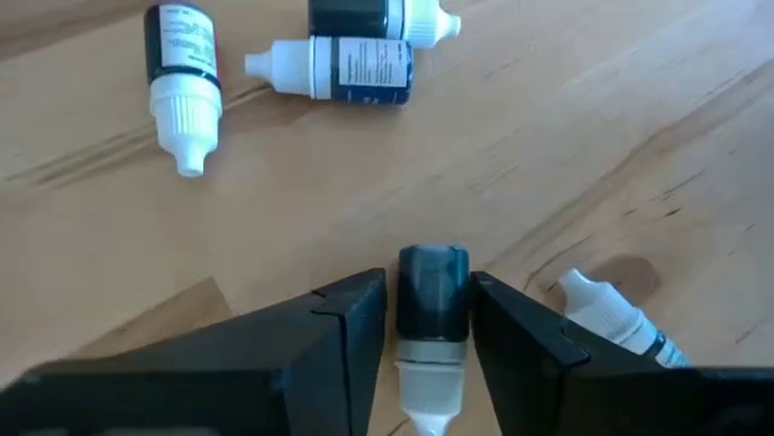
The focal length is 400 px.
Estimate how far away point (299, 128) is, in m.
0.12
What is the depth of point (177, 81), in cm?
9.9
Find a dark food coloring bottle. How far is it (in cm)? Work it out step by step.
Location: (351, 70)
Edge pixels: (245, 66), (412, 72)
Size in the image = √((412 - 245)² + (72 - 66)²) = 167 px
Actual size ≈ 4.8 cm
Distance from the camera = focal length · actual size / size in the image = 400 · 4.8 / 167 = 11.5 cm
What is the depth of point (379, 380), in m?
0.10
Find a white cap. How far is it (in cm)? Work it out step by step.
Location: (186, 107)
Edge pixels: (186, 74), (186, 176)
Size in the image = 176 - 74 = 102 px
Actual size ≈ 2.6 cm
Distance from the camera = focal length · actual size / size in the image = 400 · 2.6 / 102 = 10.2 cm
